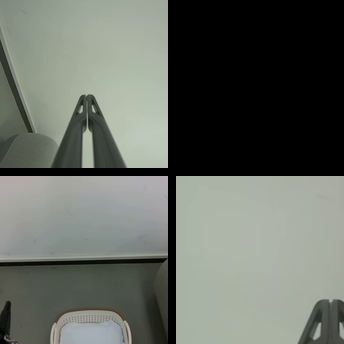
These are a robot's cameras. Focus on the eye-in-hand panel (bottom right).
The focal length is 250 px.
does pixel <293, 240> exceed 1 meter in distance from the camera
no
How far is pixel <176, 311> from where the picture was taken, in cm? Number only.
80.1
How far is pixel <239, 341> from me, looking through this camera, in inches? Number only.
31.9
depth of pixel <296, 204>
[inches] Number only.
24.2
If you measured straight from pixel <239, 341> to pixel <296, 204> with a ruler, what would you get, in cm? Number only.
45.9
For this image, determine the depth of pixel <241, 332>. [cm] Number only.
79.6
